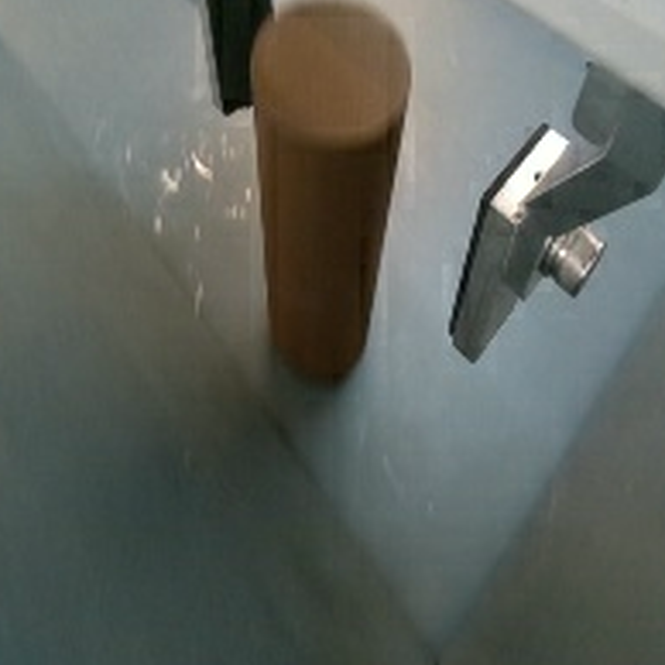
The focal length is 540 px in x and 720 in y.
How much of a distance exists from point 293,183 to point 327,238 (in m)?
0.017

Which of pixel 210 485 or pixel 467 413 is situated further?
pixel 467 413

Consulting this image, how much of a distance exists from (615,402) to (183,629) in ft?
0.524

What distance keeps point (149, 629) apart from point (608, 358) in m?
0.186

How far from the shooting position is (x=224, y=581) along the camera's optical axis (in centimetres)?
13.7

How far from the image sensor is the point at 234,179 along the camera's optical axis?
242 mm

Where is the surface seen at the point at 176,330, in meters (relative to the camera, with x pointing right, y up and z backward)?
(-0.056, 0.001, -0.190)

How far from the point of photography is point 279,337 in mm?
199

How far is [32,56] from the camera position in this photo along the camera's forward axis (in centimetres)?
26.7

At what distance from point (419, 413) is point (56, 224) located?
0.143 meters

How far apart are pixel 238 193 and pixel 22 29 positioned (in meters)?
0.148

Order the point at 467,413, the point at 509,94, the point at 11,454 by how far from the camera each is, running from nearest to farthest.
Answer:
the point at 11,454
the point at 467,413
the point at 509,94

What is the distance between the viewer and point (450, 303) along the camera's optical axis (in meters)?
0.224

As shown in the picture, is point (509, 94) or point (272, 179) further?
point (509, 94)

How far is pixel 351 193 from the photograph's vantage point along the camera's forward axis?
0.428 ft

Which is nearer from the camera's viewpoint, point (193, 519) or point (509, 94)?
point (193, 519)

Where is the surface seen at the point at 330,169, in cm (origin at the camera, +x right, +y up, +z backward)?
(0.0, 2.9, -12.4)

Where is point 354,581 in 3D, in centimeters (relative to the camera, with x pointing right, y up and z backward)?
(0.7, -5.9, -17.2)

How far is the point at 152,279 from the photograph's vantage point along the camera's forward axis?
7.91 inches

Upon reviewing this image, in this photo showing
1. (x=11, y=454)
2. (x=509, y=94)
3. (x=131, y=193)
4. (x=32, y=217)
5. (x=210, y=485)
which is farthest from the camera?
(x=509, y=94)

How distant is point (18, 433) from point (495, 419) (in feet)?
0.520

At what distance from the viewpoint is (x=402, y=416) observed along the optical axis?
0.673ft

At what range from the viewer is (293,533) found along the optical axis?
164mm
